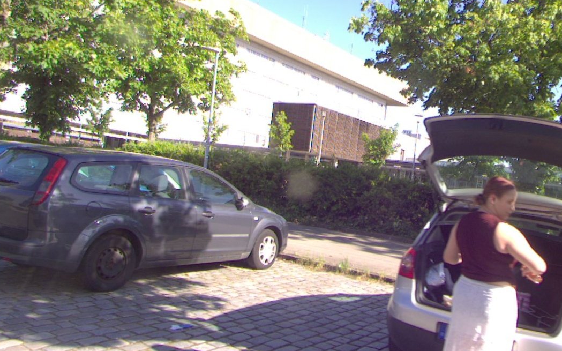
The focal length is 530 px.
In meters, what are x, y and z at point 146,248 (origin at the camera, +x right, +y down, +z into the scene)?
(-1.52, 0.82, 6.41)

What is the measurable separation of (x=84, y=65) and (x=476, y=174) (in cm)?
731

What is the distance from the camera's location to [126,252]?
6.27 meters

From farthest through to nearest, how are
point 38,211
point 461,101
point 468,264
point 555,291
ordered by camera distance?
point 461,101
point 38,211
point 555,291
point 468,264

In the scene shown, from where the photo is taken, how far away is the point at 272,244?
27.0 feet

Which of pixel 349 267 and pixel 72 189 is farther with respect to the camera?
pixel 349 267

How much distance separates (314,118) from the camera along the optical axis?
173 feet

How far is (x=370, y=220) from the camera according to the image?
521 inches

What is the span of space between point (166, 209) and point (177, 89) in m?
14.0

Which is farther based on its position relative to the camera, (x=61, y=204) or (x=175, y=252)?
(x=175, y=252)

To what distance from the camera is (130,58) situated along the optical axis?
2044cm

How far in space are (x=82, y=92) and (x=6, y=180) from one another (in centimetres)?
2135

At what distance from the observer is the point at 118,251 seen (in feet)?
20.4

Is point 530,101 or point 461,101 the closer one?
point 530,101

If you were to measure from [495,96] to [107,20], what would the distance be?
8.18 m

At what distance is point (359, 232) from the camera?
1310cm

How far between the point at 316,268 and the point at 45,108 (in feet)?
71.9

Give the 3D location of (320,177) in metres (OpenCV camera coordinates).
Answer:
(1.11, 0.04, 14.50)

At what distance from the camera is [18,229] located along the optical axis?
569 centimetres

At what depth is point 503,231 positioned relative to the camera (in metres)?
3.00

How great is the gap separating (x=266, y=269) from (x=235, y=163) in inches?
364

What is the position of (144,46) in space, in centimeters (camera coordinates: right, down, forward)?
(-507, -469, 2127)

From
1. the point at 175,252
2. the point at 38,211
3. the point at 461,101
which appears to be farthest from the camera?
the point at 461,101
